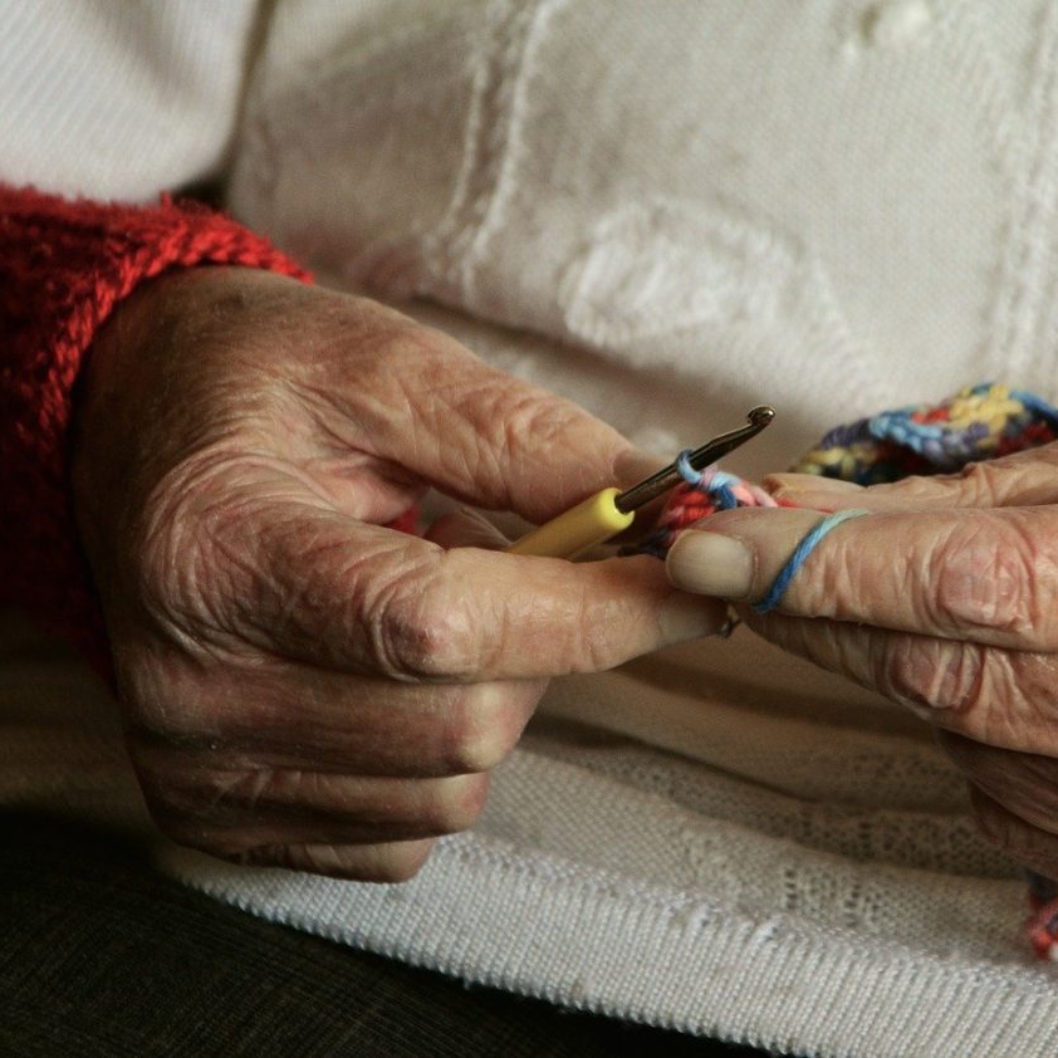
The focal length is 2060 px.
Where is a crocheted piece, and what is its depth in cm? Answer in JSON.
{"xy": [936, 436], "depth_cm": 37.1}
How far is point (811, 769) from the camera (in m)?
0.41
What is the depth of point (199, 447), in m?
0.35
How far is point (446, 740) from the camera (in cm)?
33.5
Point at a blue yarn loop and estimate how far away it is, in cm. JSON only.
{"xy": [802, 558], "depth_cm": 30.5}
